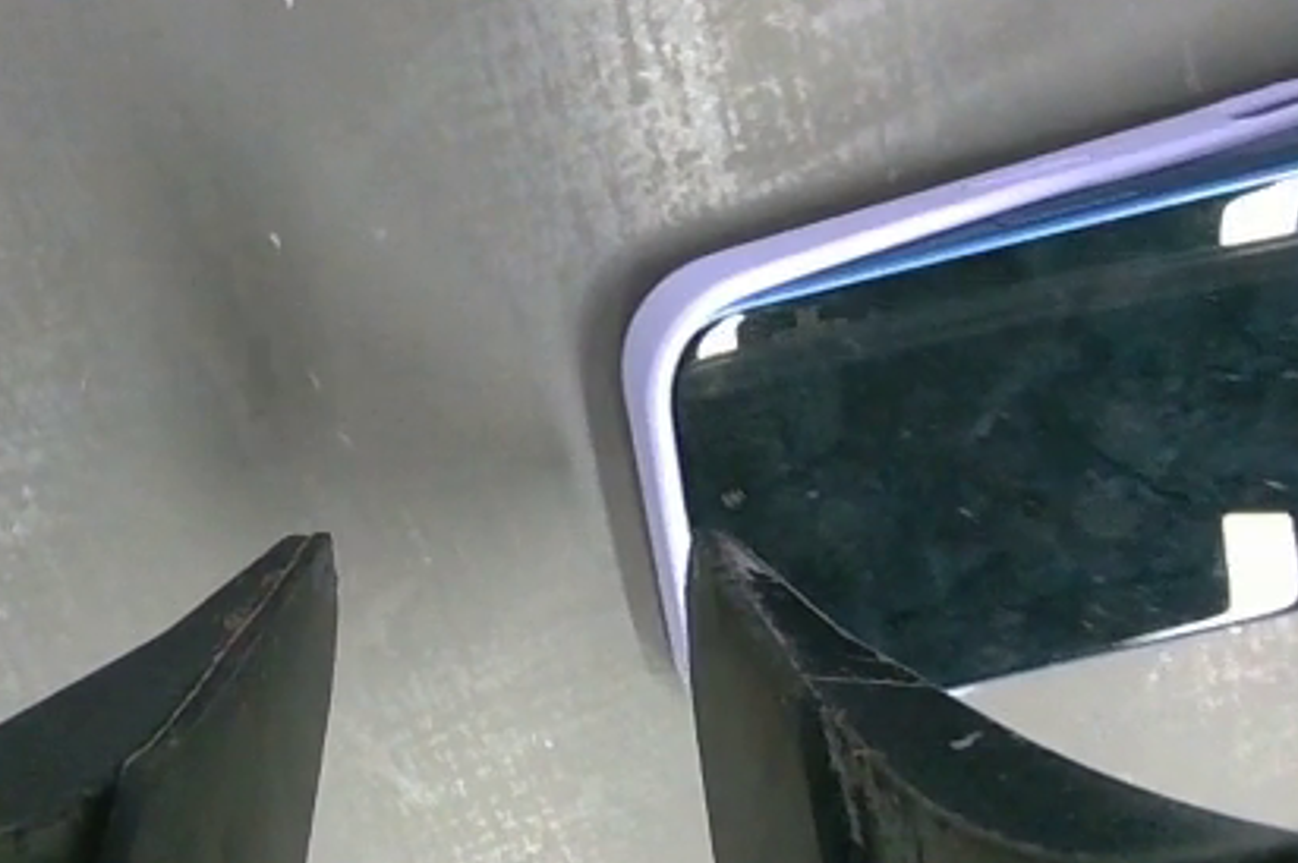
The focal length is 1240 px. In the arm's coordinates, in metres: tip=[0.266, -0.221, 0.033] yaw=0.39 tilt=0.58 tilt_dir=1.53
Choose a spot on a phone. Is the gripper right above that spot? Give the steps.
Phone: pixel (1151, 382)
Where the gripper would land: (471, 503)
Gap right in the picture ≈ 0.093 m
Gap up in the picture ≈ 0.013 m
Picture right, in the arm's axes = (cos(yaw), sin(yaw)) = (cos(0.39), sin(0.39)) = (0.925, 0.380)
Picture up, in the arm's axes = (-sin(yaw), cos(yaw)) = (-0.380, 0.925)
Move = gap right · picture right + gap up · picture up = 0.093 · (0.925, 0.380) + 0.013 · (-0.380, 0.925) = (0.081, 0.047) m
Target = tip + move = (0.266, -0.221) + (0.081, 0.047) = (0.347, -0.174) m
Length of the move = √(0.081² + 0.047²) = 0.094 m
Lined up (within 0.02 m)? 0.094 ≥ 0.02, so no
